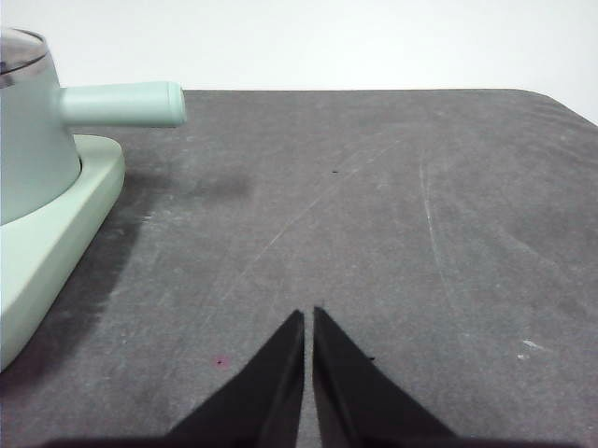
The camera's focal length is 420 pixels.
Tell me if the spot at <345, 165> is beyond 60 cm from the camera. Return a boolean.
false
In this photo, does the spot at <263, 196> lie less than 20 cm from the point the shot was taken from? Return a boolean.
false
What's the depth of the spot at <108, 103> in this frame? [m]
I'd estimate 0.283 m.
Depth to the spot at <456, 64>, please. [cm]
68.6 cm, roughly.
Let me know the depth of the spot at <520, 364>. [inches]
Maybe 9.9 in.
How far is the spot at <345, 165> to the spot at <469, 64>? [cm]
About 36.9 cm.
